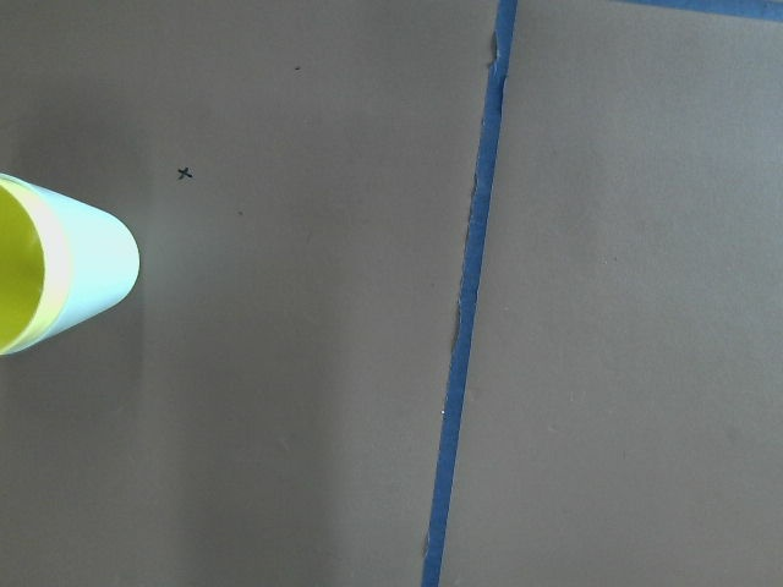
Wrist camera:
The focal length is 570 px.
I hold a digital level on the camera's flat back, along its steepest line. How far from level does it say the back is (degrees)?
5
